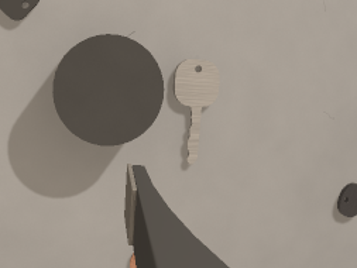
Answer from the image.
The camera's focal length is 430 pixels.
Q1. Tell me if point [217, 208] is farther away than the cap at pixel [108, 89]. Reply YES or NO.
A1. YES

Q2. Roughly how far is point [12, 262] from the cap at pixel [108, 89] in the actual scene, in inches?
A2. approx 5 in

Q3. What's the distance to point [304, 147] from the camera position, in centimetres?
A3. It's about 27 cm away.

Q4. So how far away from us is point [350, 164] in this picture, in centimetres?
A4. Around 28 cm.

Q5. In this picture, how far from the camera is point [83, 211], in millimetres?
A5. Looks like 232 mm.

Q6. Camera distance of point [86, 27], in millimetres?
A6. It's about 216 mm away.

